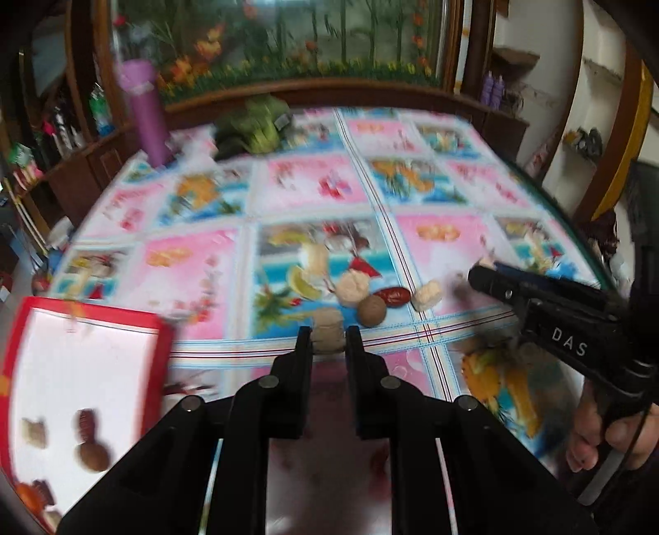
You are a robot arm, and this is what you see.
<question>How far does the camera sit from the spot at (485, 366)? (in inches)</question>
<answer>6.1in</answer>
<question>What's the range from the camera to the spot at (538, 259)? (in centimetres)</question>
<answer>22.6cm</answer>
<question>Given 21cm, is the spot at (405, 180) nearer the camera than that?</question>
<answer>no</answer>
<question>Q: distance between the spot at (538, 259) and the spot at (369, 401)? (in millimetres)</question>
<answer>294mm</answer>
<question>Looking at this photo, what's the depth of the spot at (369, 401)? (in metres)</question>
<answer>0.071m</answer>
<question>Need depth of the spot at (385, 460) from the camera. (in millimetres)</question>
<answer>118mm</answer>
